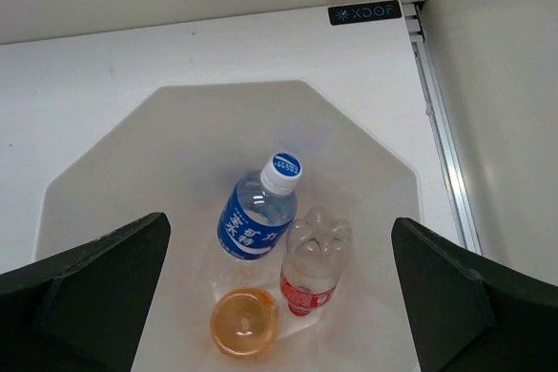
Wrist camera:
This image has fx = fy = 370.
Q1. Suppose someone nudged the orange bottle at (244, 323) closer to the gripper. In the camera's view, would it shift right or left?
A1. right

Q2. The bin at (153, 171) would vanish from the frame earliest under a pan in which direction, left or right?
A2. right

